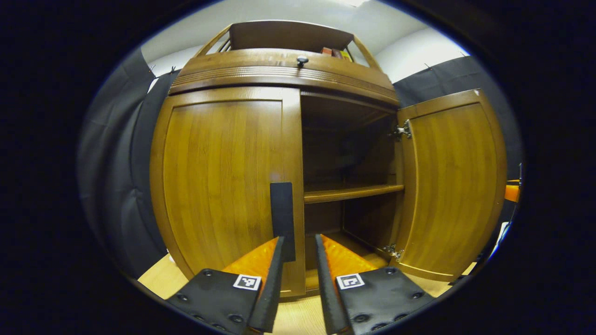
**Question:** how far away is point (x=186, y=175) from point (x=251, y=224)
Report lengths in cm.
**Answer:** 14.4

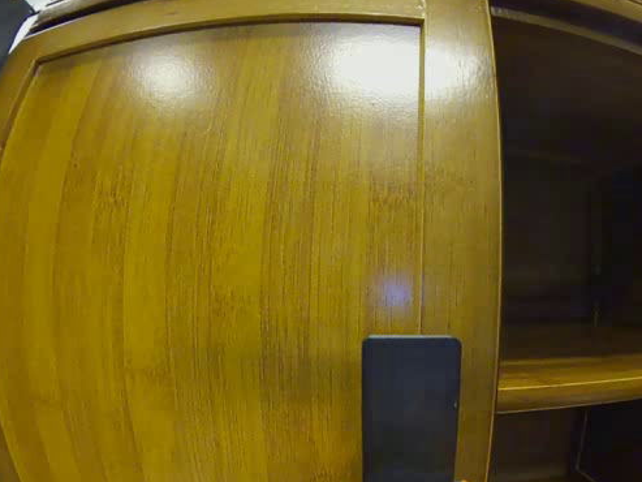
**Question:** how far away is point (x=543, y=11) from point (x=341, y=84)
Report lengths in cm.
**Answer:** 13.3

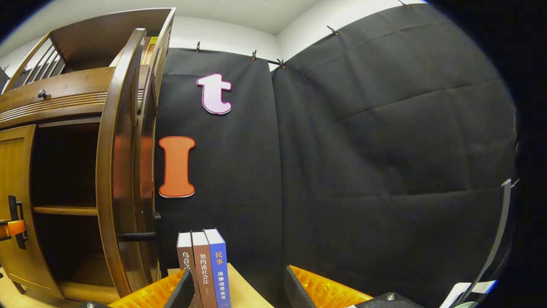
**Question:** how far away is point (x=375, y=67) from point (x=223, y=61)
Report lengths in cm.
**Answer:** 86.7

